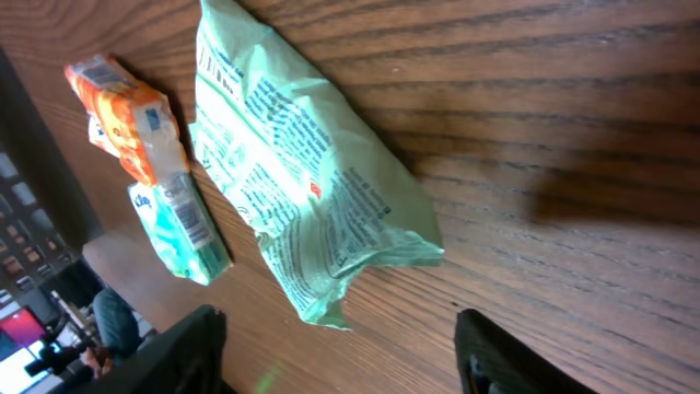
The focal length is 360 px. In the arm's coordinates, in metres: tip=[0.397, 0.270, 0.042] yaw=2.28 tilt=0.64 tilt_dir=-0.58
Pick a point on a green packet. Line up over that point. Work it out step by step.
Green packet: pixel (334, 206)
Going straight down, the gripper lands at: (426, 230)
Gap right in the picture ≈ -0.017 m
Gap up in the picture ≈ 0.022 m
Picture right, in the arm's axes = (cos(yaw), sin(yaw)) = (cos(2.28), sin(2.28)) = (-0.651, 0.759)
Picture up, in the arm's axes = (-sin(yaw), cos(yaw)) = (-0.759, -0.651)
Move = gap right × picture right + gap up × picture up = -0.017 × (-0.651, 0.759) + 0.022 × (-0.759, -0.651) = (-0.006, -0.027) m
New position = tip + move = (0.397, 0.270) + (-0.006, -0.027) = (0.391, 0.243) m
Distance to move = √((-0.006)² + (-0.027)²) = 0.028 m
Lined up before the move (within 0.02 m)? 0.028 ≥ 0.02, so no
